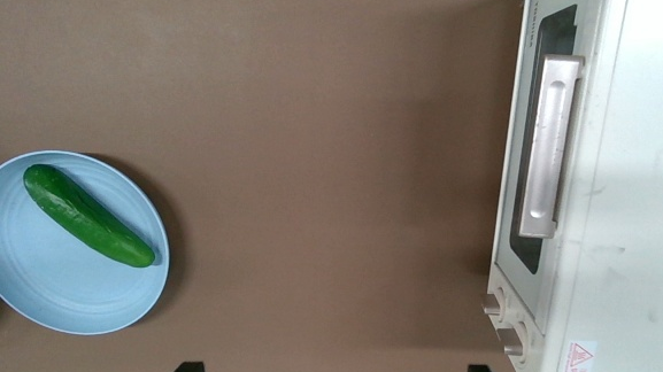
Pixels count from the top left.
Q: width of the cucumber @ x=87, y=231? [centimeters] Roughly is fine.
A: About 4 centimeters.
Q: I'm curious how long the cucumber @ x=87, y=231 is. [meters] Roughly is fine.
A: About 0.16 meters.
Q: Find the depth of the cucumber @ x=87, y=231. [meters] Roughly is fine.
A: About 0.50 meters.
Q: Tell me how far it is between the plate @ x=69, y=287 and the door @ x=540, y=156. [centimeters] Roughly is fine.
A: About 57 centimeters.
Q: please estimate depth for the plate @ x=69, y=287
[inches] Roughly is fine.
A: About 22 inches.
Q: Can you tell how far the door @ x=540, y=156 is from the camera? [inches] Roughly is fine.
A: About 13 inches.
